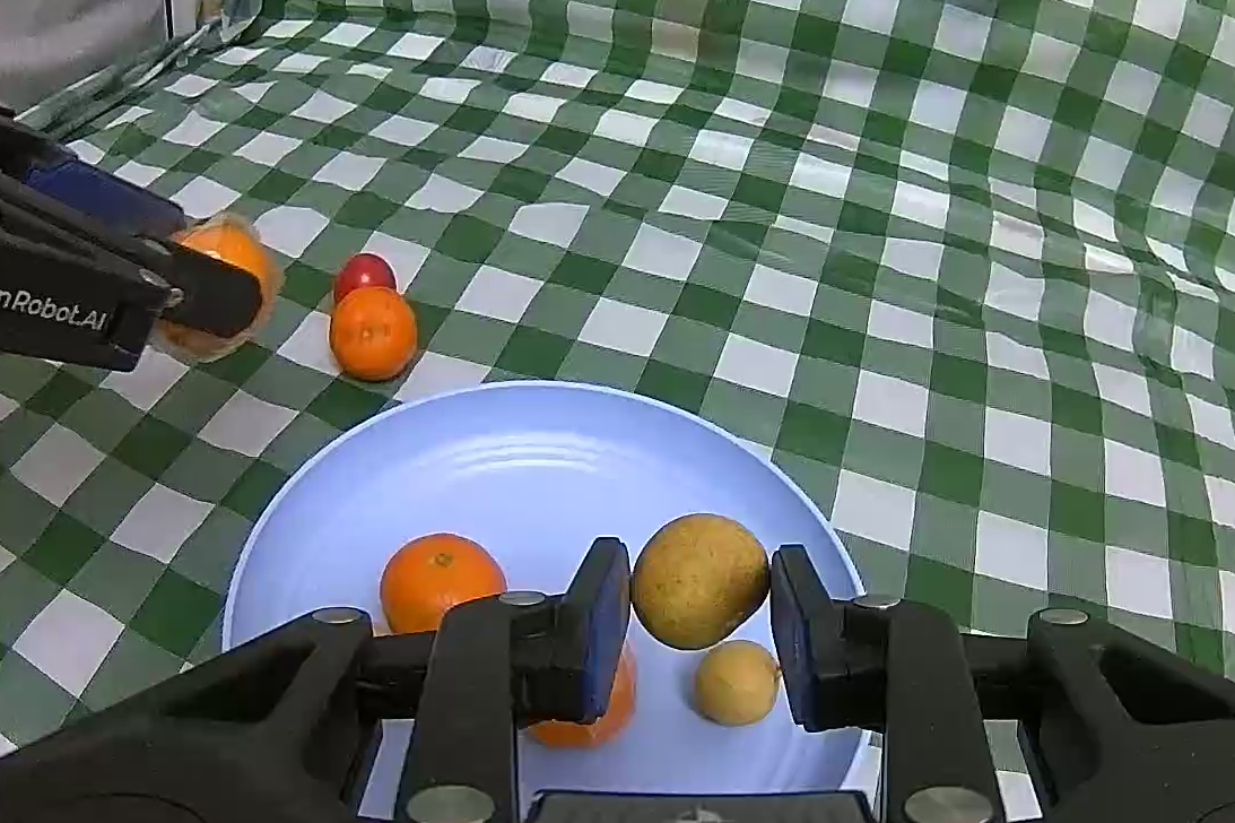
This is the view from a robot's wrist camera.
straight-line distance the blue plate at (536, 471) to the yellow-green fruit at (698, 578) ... 179 mm
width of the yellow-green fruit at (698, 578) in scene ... 24 mm
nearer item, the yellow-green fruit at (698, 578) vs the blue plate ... The yellow-green fruit
